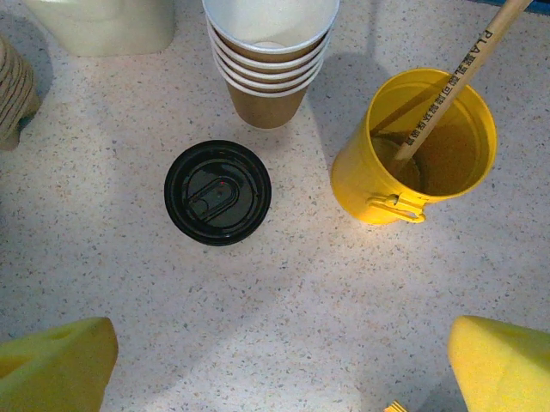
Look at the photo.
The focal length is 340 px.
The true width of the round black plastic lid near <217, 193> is 3.5 inches.
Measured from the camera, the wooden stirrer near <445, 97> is 9.4 inches away.
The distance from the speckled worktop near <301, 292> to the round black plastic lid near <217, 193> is 4.7 inches.
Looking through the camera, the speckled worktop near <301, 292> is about 12.2 inches away.
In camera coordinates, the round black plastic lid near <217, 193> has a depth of 11.8 inches.
